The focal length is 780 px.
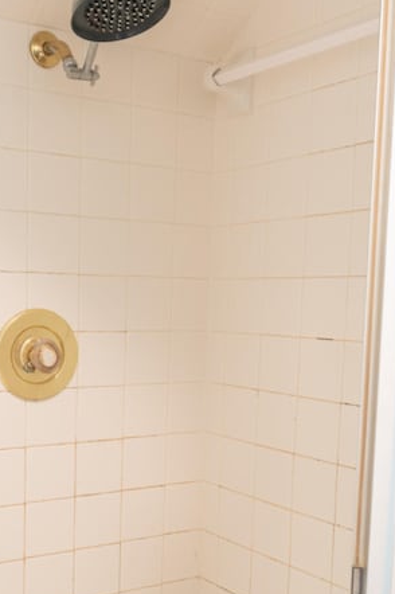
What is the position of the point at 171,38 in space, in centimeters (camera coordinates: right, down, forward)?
(-7, -59, 188)

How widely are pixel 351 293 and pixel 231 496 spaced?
24.0 inches

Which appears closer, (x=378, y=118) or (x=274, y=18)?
(x=378, y=118)

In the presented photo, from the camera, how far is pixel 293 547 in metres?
1.71

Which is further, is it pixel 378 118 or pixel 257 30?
pixel 257 30

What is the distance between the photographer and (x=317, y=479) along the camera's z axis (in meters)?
1.67

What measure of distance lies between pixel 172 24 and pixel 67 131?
0.34 m

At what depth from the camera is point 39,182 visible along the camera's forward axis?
173cm

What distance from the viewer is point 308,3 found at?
177 centimetres

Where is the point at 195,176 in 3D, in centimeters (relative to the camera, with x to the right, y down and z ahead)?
(-1, -29, 199)

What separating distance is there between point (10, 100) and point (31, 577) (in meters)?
1.06

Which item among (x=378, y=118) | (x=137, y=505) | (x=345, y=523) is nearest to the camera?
(x=378, y=118)

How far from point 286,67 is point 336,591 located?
114cm

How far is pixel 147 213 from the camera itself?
6.24 feet

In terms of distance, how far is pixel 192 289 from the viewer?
1982 millimetres

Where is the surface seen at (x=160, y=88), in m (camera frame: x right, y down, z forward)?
(-0.09, -0.49, 1.93)

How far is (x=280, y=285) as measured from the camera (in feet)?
5.92

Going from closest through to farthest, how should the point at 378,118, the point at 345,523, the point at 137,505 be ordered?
the point at 378,118, the point at 345,523, the point at 137,505

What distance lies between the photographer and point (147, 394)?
6.23 ft

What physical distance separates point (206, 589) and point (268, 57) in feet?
4.23

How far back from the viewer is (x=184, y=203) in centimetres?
197

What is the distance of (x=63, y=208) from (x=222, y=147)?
0.46 metres
